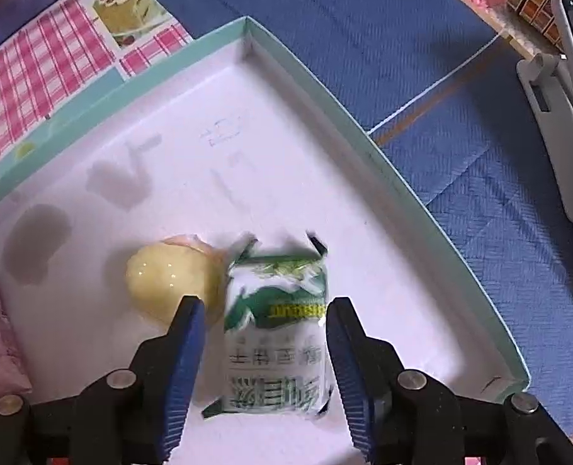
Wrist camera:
Checking: how far is the yellow jelly cup at (170, 284) from my camera right now (millimeters)? A rough figure will do. 147 millimetres
Can you measure the stand at (563, 145) to the yellow jelly cup at (170, 284) (millimeters)? A rough figure will do. 226 millimetres
Work out how far the stand at (563, 145) is from the camera's viewpoint. I need it in millimeters. A rough figure will do. 184 millimetres
please estimate depth for the point at (126, 446)
I need it in millimeters. A rough figure will do. 63 millimetres
Checking: how far is the point at (193, 53) from my camera right now (millimeters)? A rough figure will do. 191 millimetres
Guess how far the point at (299, 309) is from the lens. I need it in millimeters. A rough figure will do. 150 millimetres
Measure how far the point at (299, 309) and the point at (193, 53) are from each other. I need it in millimeters. A rough figure will do. 146 millimetres
Say how far the point at (489, 455) is from the point at (48, 177). I need it in millimeters. A rough figure will do. 242 millimetres
